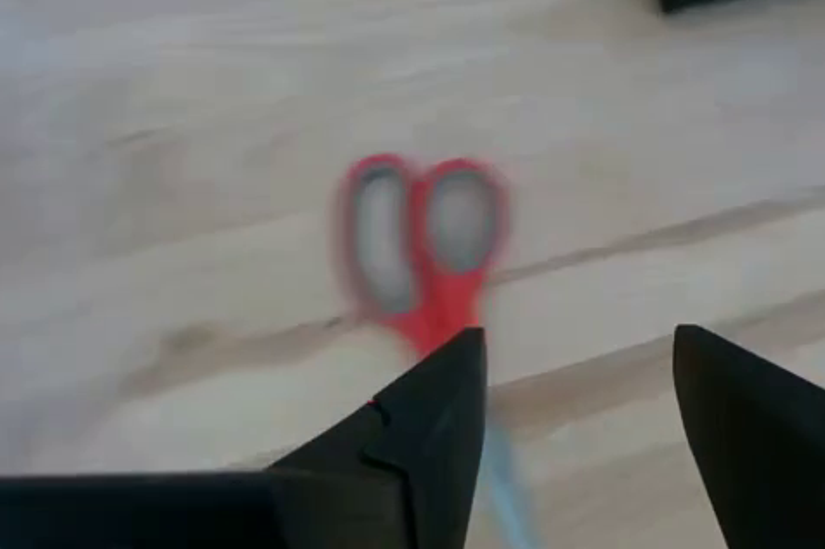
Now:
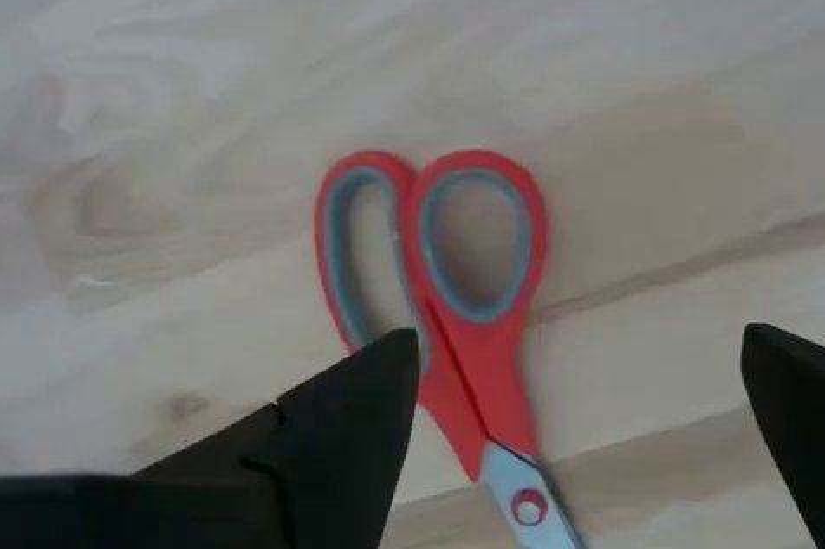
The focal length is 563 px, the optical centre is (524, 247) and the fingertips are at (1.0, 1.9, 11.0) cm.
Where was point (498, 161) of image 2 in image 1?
[484, 169]
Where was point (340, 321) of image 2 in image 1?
[353, 273]
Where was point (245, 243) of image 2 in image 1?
[273, 208]
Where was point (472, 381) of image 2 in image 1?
[443, 316]
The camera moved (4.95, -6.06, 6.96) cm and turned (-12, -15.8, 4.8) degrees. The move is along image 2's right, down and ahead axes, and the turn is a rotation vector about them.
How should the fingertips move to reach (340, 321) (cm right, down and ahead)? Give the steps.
Same point in image 1: (353, 273)
Lens distortion: small
With the camera's turn undone = (353, 273) rotated by (12, 15.8, -4.8) degrees = (510, 163)
Shift in x = 510 - 340 = 170 px
Pixels from centre = 510 - 524 = -14 px
Depth = (focal length × move right - pixels from centre × move ahead) / shift = (563 × 4.95 - (-14) × 6.96) / 170 = (2786.85 - (-97.44)) / 170 = 2884.29 / 170 = 17.0 cm
Right of the camera = (x - centre x) × depth / focal length = (340 - 524) × 17.0 / 563 = -5.6 cm
Down from the camera = (y - centre y) × depth / focal length = (321 - 247) × 17.0 / 563 = 2.2 cm
From the fingertips = (right, down, depth) - fingertips = (-5.6, 2.2, 17.0) - (1.0, 1.9, 11.0) = (-6.6, 0.3, 6.0) cm
Would closing now pinch that exact spot? no
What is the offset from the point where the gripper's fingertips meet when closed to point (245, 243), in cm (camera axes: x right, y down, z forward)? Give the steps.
Same point in image 1: (273, 208)
Lens distortion: small
With the camera's turn undone = (273, 208) rotated by (12, 15.8, -4.8) degrees = (431, 108)
Shift in x = 431 - 245 = 186 px
Pixels from centre = 431 - 524 = -93 px
Depth = (focal length × move right - pixels from centre × move ahead) / shift = (563 × 4.95 - (-93) × 6.96) / 186 = (2786.85 - (-647.28)) / 186 = 3434.13 / 186 = 18.5 cm
Right of the camera = (x - centre x) × depth / focal length = (245 - 524) × 18.5 / 563 = -9.2 cm
Down from the camera = (y - centre y) × depth / focal length = (243 - 247) × 18.5 / 563 = -0.1 cm
From the fingertips = (right, down, depth) - fingertips = (-9.2, -0.1, 18.5) - (1.0, 1.9, 11.0) = (-10.2, -2.0, 7.5) cm
Would closing now pinch that exact spot? no
